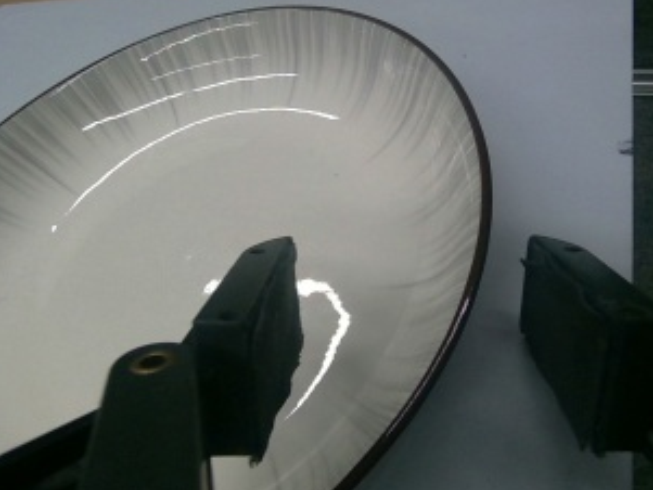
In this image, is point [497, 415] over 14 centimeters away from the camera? No.
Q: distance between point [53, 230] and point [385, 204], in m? ~0.120 meters.
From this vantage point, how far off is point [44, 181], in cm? ~18.2 centimeters.
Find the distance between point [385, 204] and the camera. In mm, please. ~145 millimeters.
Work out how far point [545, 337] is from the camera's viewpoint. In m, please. ~0.084 meters.
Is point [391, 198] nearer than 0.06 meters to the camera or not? No.
